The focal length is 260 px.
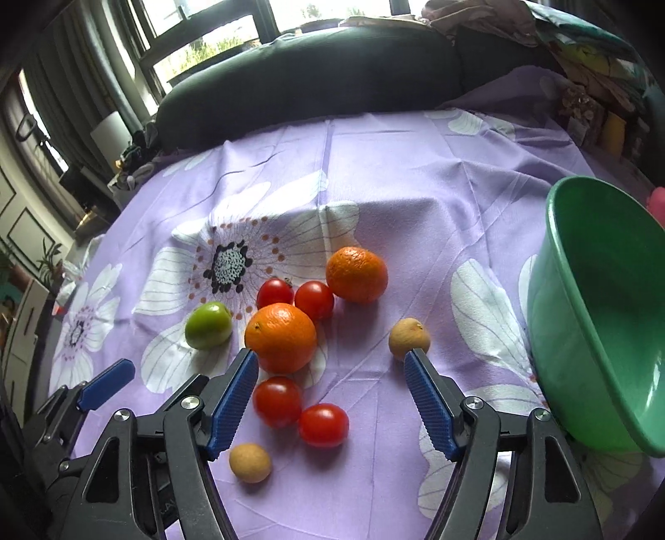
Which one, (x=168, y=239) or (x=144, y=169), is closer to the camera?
(x=168, y=239)

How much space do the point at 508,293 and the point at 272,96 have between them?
539 millimetres

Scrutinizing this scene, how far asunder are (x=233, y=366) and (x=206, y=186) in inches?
13.94

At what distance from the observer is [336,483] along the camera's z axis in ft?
0.372

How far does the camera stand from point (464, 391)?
0.389ft

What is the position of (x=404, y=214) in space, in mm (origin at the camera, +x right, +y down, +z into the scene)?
(57, -56, 191)

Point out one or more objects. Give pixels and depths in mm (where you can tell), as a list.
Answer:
- green plastic bowl [582, 332]
- purple flowered cloth [415, 187]
- tan fruit [409, 338]: 141 mm

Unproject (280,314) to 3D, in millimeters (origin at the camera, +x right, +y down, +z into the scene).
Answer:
(-30, 17, 150)

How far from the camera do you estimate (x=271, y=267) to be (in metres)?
0.210

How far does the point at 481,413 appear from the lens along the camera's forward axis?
2.55 inches

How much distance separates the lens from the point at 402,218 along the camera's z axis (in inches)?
7.52

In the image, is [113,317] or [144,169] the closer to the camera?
[113,317]

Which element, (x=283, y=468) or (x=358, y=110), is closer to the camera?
(x=283, y=468)

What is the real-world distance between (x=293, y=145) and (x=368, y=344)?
0.329 meters

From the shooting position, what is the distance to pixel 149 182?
0.457m

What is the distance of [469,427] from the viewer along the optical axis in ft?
0.210

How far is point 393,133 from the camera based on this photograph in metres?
0.323

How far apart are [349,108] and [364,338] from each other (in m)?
0.457
